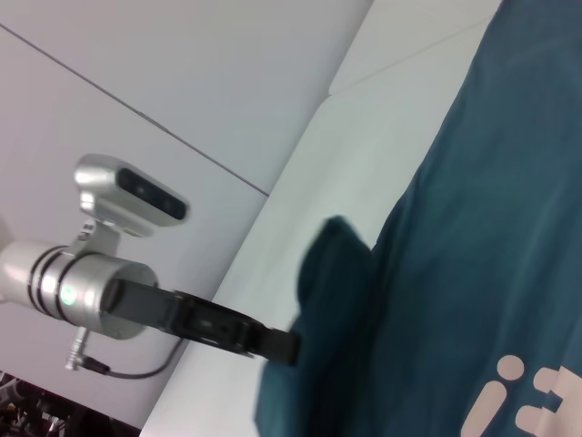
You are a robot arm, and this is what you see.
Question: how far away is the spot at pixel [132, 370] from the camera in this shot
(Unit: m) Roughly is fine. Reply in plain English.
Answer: 0.83 m.

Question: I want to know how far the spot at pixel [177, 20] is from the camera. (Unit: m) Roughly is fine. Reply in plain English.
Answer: About 0.80 m.

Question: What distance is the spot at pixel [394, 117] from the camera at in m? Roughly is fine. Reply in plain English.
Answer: About 0.61 m from the camera.

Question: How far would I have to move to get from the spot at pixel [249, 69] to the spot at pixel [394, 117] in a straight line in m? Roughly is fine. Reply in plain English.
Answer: Around 0.32 m, point to point.

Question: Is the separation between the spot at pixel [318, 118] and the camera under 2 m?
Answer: Yes

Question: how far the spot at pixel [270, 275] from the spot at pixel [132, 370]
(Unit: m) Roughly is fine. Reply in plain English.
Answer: 0.30 m or so.

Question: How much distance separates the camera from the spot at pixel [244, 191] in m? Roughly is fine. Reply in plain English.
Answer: 0.86 m or so.

